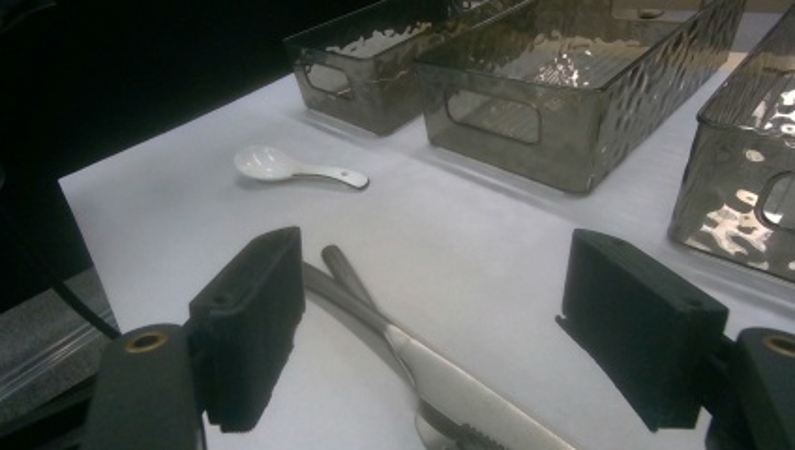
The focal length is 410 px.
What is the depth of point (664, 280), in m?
0.07
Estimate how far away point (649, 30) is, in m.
0.41
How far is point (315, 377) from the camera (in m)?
0.21
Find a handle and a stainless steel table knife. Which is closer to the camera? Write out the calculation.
Handle: pixel (345, 175), depth: about 35.1 cm
Stainless steel table knife: pixel (450, 390), depth: about 19.3 cm
Compare the depths: 19.3 < 35.1
Closer: stainless steel table knife
